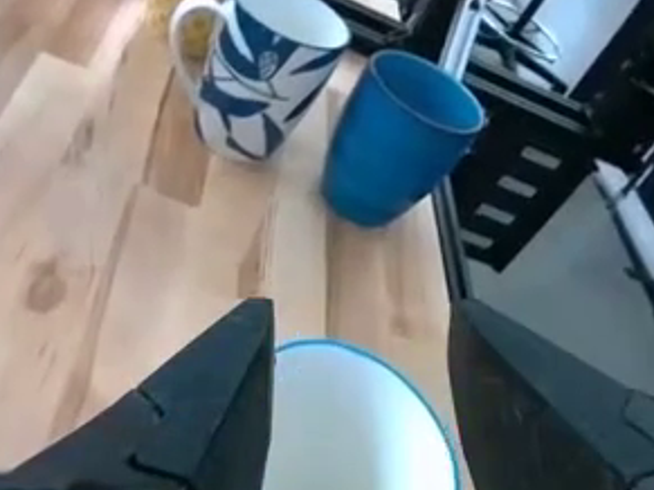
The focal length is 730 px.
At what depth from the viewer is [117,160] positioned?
0.455 meters

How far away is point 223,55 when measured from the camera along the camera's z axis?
456mm

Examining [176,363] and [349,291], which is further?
[349,291]

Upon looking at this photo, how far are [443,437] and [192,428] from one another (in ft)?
0.720

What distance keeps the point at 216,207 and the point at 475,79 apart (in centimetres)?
39.9

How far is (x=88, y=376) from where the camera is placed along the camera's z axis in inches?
13.49

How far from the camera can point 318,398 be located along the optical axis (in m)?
0.258

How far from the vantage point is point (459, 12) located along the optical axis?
0.690m

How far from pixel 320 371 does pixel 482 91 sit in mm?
551

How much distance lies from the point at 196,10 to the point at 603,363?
1.958 metres

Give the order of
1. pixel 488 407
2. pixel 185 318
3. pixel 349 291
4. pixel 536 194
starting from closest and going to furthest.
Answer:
1. pixel 488 407
2. pixel 185 318
3. pixel 349 291
4. pixel 536 194

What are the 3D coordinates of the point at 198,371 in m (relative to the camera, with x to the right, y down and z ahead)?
(-0.014, 0.013, 0.078)

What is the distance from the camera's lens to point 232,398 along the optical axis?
0.237ft

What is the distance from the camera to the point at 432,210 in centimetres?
58.2

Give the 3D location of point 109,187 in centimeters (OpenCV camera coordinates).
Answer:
(-13.2, -3.5, 43.5)

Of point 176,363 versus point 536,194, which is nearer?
point 176,363

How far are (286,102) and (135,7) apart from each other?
0.684ft

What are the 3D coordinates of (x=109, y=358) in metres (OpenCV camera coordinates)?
(-0.106, 0.055, 0.354)

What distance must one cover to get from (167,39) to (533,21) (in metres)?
3.230

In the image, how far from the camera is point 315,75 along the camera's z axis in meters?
0.463

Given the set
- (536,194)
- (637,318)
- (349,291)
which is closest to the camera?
(349,291)

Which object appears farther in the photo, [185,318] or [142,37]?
[142,37]

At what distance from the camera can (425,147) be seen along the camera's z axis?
0.463 meters
